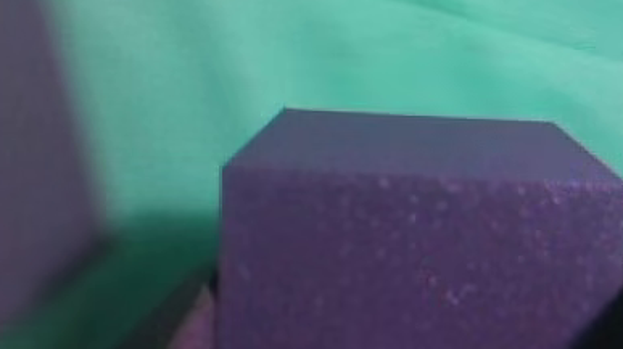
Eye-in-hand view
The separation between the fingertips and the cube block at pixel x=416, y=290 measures 14 mm.
